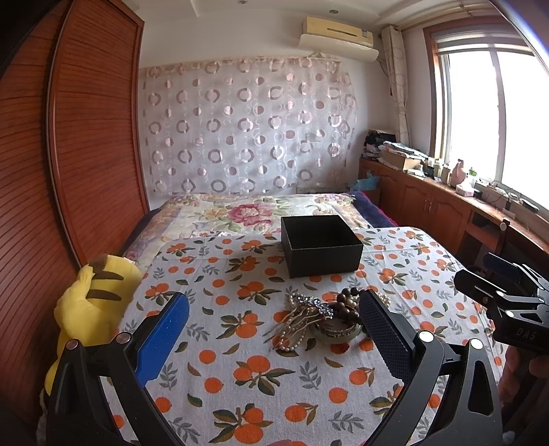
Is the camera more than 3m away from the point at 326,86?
No.
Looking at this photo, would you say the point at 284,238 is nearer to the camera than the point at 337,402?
No.
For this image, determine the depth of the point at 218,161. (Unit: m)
2.03m.
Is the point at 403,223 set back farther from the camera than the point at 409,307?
Yes.
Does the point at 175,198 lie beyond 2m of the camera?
No.
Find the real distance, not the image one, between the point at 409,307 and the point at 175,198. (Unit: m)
1.50m.
